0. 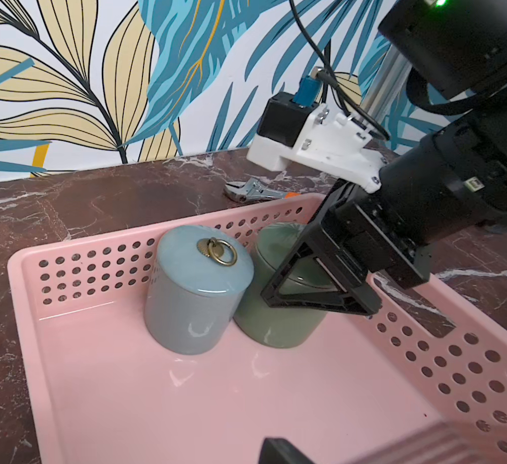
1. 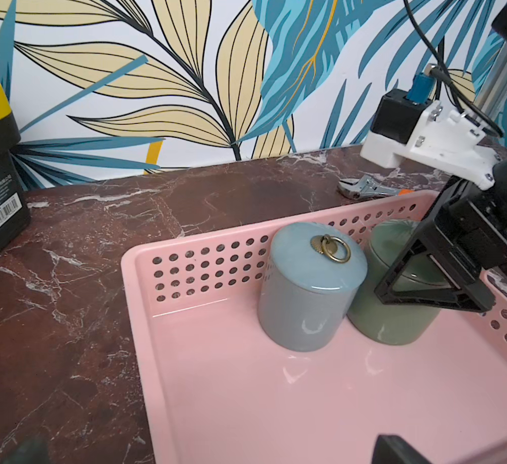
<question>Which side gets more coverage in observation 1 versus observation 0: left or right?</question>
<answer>Left</answer>
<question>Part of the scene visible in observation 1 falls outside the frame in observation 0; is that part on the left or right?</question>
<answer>Left</answer>
